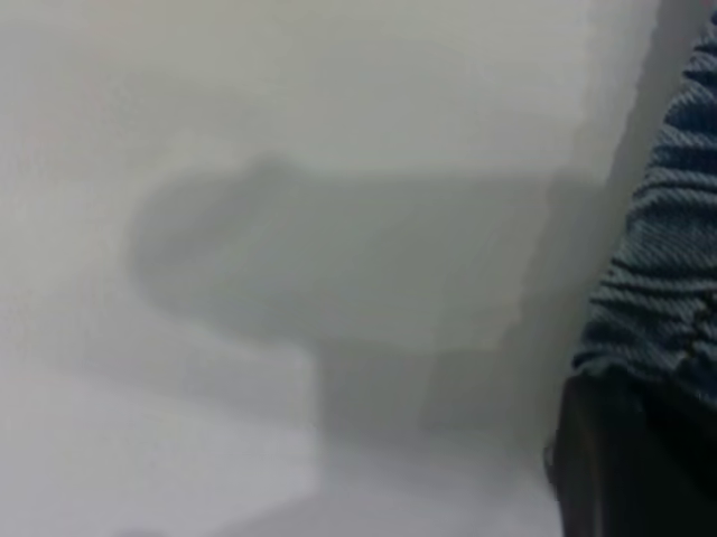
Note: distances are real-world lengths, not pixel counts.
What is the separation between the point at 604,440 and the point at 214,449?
0.213ft

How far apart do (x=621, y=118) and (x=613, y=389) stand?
0.160ft

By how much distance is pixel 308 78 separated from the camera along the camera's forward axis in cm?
12.2

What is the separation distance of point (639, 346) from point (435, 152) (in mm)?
48

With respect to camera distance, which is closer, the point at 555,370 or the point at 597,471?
the point at 597,471

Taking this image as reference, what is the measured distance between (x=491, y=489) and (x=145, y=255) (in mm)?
74

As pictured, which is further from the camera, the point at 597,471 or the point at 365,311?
the point at 365,311

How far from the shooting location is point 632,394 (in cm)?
11.1

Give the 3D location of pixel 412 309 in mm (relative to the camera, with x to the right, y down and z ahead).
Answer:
(8, 6, 123)

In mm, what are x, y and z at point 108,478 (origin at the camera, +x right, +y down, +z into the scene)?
(-45, 35, 120)

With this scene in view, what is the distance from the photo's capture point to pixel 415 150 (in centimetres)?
12.3

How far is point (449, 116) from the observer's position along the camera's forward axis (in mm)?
124

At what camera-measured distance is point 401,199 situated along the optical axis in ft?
0.404

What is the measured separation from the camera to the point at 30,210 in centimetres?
11.8

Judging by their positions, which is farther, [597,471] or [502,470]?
[502,470]

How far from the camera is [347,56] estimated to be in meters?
0.122

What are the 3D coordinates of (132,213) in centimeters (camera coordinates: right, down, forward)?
(-4.0, -1.1, 12.0)

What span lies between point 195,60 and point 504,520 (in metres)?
0.098

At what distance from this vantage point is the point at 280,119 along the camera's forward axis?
0.398 feet

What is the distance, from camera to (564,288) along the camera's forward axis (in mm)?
124

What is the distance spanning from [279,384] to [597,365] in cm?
5.4
